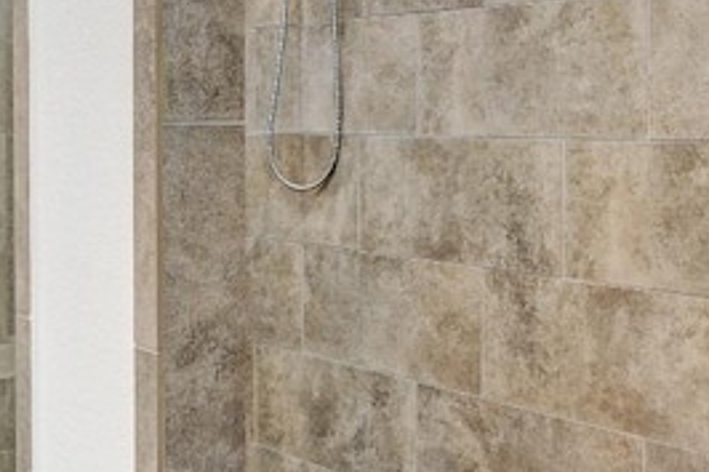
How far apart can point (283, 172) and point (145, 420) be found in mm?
1542

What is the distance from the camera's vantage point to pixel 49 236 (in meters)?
1.46

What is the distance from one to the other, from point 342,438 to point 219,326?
4.76 feet

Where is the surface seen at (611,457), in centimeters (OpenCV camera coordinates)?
(48, 42, 220)

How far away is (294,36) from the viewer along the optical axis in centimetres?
271

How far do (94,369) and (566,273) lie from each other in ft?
3.77

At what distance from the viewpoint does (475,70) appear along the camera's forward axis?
7.70ft

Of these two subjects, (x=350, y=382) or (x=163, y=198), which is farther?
(x=350, y=382)

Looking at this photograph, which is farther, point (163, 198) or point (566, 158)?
point (566, 158)

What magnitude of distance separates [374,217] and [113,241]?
1301 mm

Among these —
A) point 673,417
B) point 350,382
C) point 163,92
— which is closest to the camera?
point 163,92

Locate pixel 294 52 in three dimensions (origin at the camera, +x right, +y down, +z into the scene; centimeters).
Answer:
(-15, -47, 271)

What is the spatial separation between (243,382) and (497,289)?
3.63 feet

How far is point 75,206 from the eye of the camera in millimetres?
1397

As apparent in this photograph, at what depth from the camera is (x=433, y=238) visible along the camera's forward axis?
247 centimetres

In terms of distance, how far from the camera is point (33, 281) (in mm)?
1506

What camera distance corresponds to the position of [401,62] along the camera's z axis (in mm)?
2488

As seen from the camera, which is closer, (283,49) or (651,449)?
(651,449)

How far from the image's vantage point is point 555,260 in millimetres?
2256

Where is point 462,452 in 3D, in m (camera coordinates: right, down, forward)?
(0.23, 0.46, 2.45)

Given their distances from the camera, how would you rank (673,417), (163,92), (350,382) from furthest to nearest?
(350,382) > (673,417) > (163,92)

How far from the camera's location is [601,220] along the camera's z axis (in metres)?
2.18

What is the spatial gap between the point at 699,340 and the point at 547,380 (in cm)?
34
